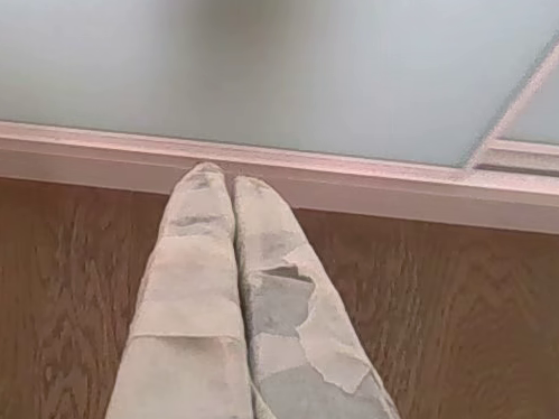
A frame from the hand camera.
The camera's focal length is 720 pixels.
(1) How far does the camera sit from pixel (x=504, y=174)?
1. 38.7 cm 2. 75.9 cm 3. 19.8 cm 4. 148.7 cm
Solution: 2. 75.9 cm
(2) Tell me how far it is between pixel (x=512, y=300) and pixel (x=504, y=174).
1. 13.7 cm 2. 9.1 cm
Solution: 1. 13.7 cm
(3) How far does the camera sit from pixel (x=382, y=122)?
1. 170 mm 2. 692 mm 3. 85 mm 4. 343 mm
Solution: 2. 692 mm
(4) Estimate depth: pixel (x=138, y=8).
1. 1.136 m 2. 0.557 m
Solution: 2. 0.557 m
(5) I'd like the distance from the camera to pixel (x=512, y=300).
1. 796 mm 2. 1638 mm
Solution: 1. 796 mm
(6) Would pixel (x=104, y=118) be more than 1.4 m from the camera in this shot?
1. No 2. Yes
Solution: 1. No
